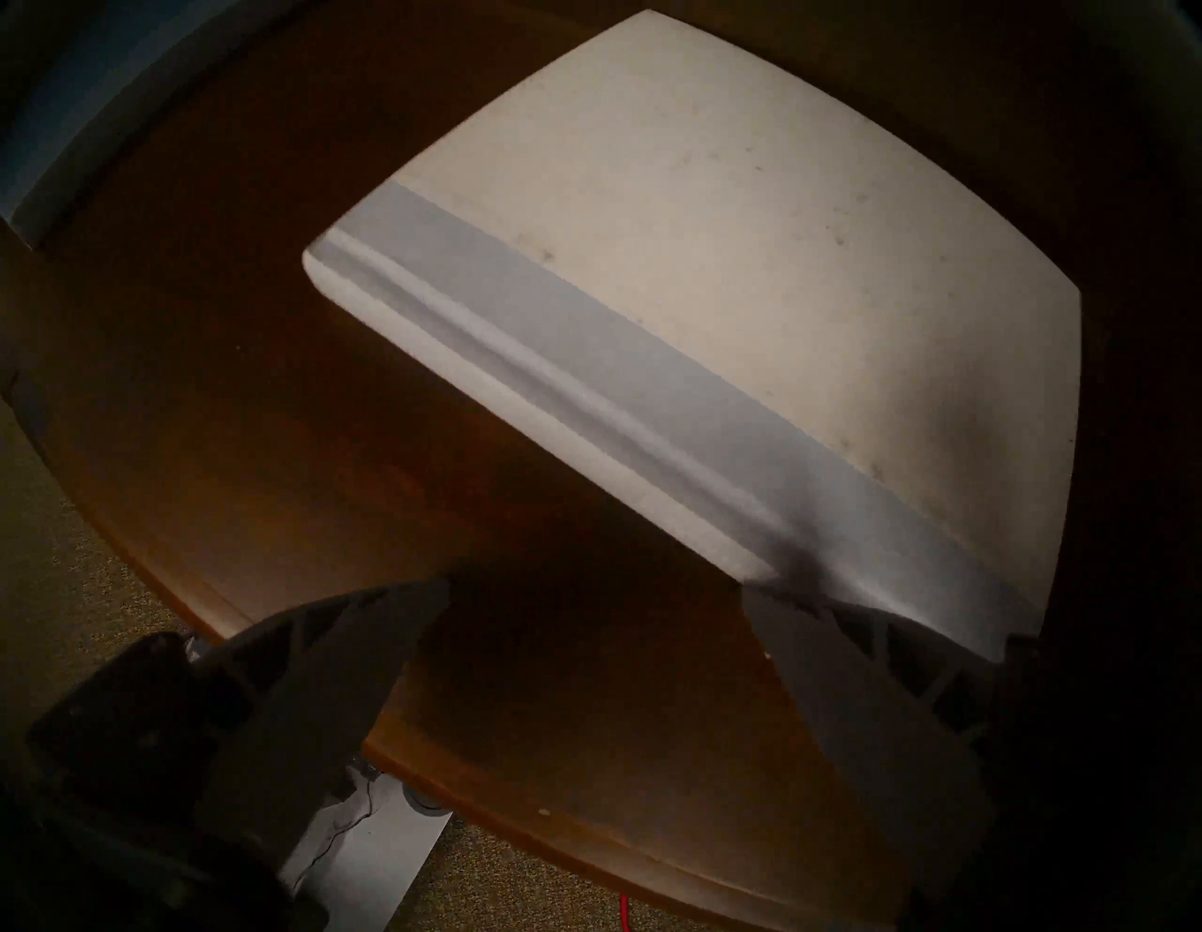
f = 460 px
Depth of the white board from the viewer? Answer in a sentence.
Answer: Looking through the camera, the white board is about 13 cm away.
